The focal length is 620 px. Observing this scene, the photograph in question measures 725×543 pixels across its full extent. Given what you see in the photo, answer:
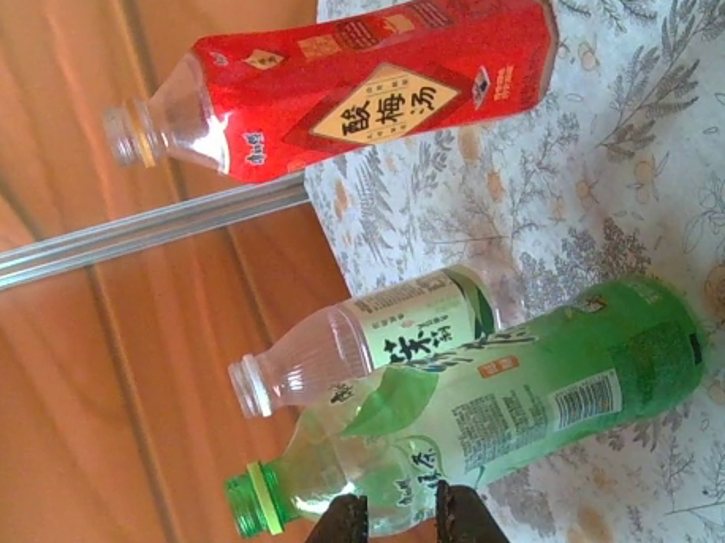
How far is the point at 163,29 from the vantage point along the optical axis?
0.661 meters

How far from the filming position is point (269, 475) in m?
0.244

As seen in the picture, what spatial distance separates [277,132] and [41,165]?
1.989 ft

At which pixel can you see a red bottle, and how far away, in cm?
(355,79), 28.1 cm

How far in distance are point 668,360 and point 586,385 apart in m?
0.040

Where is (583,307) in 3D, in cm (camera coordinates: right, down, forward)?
(10.1, 1.7, 27.8)

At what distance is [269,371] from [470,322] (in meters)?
0.132

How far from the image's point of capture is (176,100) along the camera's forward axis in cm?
27.6

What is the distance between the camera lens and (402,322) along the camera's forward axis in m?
0.386

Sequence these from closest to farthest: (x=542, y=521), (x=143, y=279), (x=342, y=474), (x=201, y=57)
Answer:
(x=342, y=474) → (x=201, y=57) → (x=542, y=521) → (x=143, y=279)

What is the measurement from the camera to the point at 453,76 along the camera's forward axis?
0.977ft

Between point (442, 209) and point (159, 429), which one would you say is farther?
point (159, 429)

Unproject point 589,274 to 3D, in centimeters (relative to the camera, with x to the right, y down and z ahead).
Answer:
(12.8, 0.2, 34.2)

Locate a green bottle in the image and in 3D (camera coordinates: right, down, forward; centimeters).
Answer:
(545,388), at (7.7, 4.9, 25.3)

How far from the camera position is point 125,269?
93.2 centimetres

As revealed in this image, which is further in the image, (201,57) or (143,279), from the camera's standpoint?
(143,279)

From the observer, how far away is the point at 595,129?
0.995 ft

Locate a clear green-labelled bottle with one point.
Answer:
(387, 333)

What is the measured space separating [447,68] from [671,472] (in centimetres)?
24.2

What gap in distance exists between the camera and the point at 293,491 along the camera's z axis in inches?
9.43
